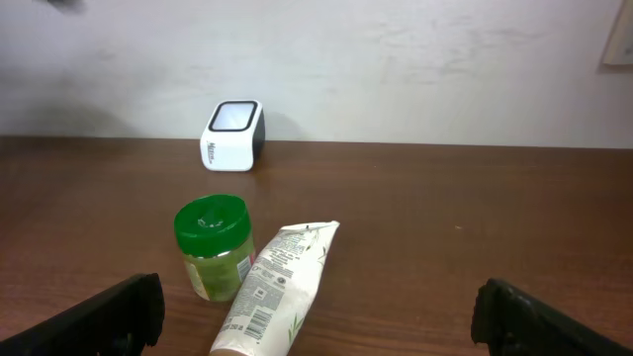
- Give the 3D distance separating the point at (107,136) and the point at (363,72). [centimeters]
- That's roughly 59.3 cm.
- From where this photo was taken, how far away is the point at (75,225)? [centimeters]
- Approximately 43.1 cm.
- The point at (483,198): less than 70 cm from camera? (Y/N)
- Y.
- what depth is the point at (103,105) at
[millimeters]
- About 692 mm from the camera.
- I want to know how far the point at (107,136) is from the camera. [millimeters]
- That's 732 mm.
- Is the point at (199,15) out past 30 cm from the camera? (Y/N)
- Y.
